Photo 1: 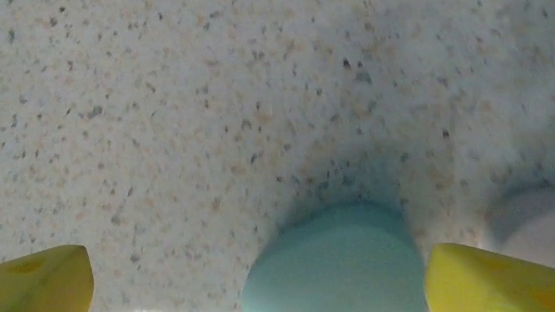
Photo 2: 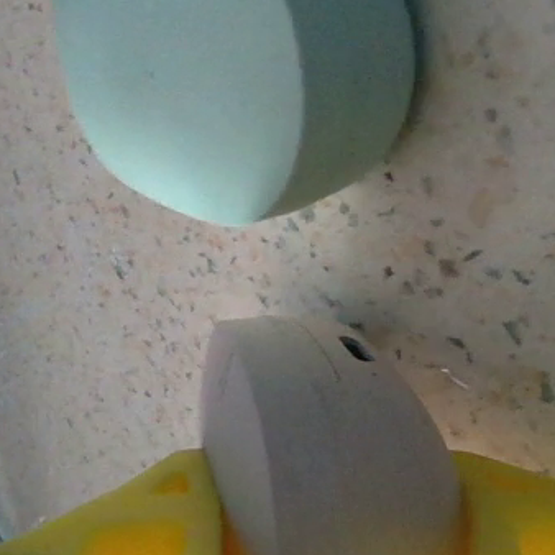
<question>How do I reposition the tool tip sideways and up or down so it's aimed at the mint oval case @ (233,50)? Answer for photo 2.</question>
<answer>1 centimeter to the left; 6 centimeters up</answer>
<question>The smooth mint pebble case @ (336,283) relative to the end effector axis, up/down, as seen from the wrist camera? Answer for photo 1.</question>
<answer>3 centimeters down</answer>
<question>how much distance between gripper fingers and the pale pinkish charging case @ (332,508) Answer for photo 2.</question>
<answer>3 centimeters</answer>
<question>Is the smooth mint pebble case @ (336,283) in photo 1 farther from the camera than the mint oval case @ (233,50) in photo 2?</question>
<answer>yes</answer>
